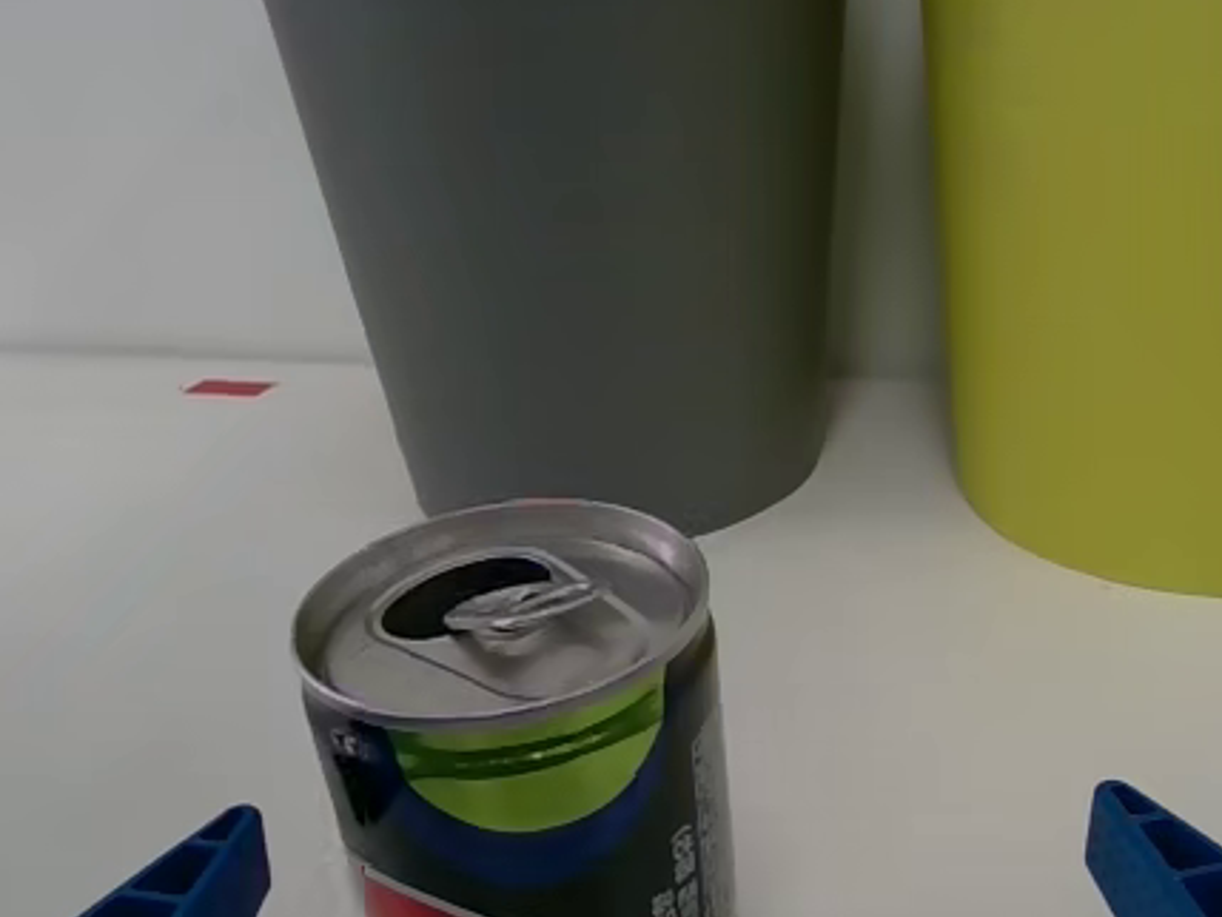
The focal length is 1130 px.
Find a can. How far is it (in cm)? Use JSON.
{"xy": [531, 887], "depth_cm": 12.8}
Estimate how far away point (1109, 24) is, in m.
0.257
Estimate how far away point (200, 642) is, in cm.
34.2
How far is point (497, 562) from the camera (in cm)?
15.1
